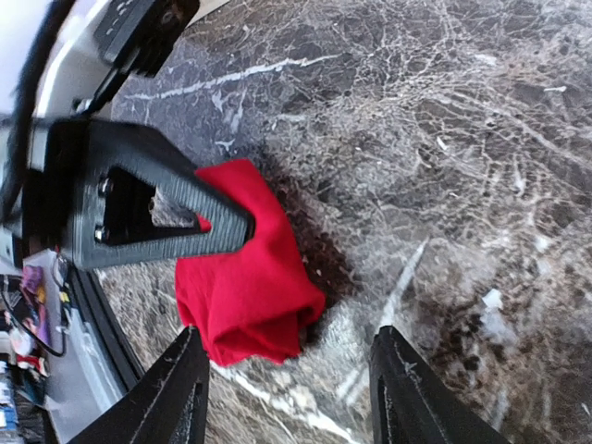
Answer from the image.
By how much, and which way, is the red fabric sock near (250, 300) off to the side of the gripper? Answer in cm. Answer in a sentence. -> In the left-right direction, the red fabric sock near (250, 300) is displaced from the claw by 1.5 cm to the left.
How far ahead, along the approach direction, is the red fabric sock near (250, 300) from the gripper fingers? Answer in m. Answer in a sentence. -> Projected onto the approach axis, the distance from the fingertips to the red fabric sock near (250, 300) comes to 0.025 m.
